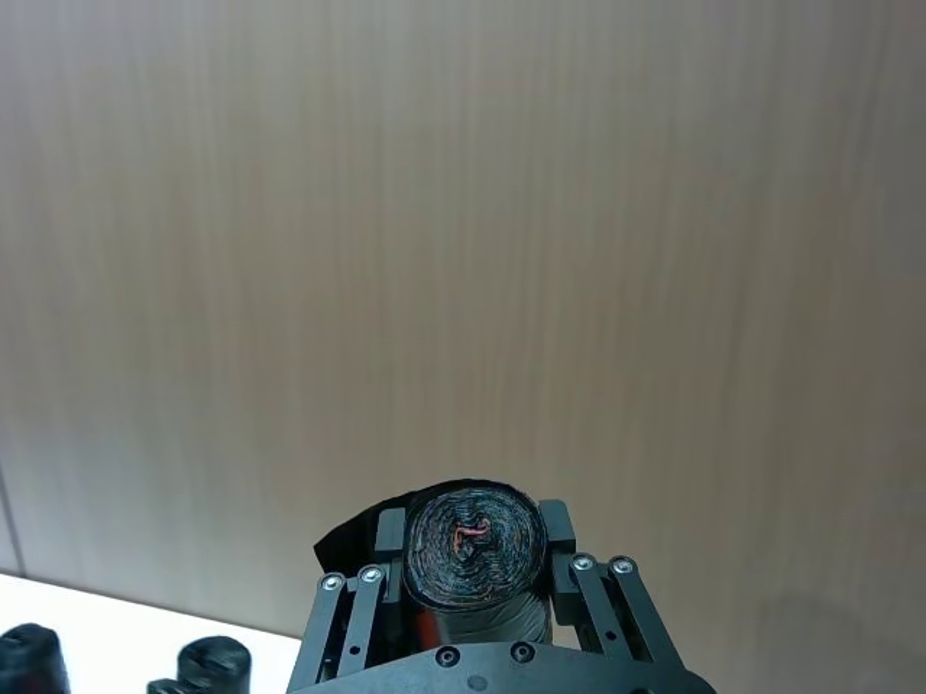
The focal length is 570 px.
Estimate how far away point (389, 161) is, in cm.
40.0
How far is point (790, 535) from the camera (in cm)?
40.2
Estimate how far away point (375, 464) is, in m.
0.473
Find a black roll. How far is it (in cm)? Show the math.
Position in the image: (213, 664)
Edges: (178, 665), (249, 665)
Size in pixels = 249 − 178 = 71 px
Actual size ≈ 4.0 cm
Distance = focal length × actual size / size in pixels = 570 × 4.0 / 71 = 32.1 cm
